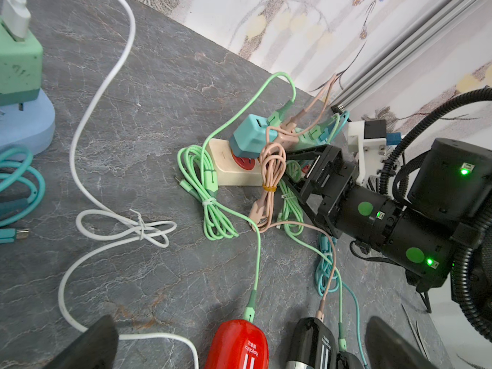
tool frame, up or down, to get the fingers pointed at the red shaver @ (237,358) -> down
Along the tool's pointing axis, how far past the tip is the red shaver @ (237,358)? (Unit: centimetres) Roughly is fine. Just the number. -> 5
